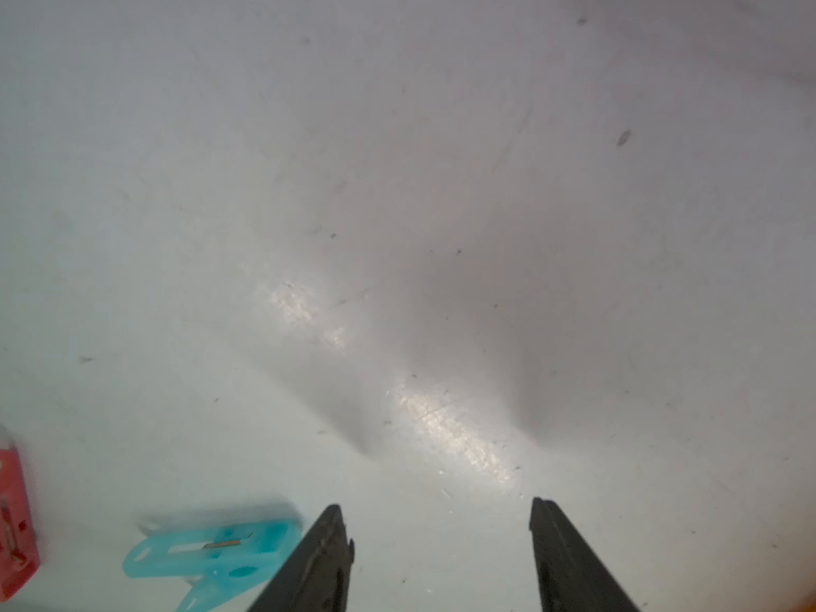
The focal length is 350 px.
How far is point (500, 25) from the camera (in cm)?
7.0
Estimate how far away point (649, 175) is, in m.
0.08
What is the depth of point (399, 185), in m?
0.08
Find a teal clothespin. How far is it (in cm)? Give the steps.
Position in the image: (237, 555)
Opposite edges: (200, 529), (236, 595)
Apparent size = sqrt((236 - 200)**2 + (595 - 529)**2) = 75 px
True size ~ 2.5 cm
Depth = focal length * true size / apparent size = 350 * 2.5 / 75 = 11.7 cm
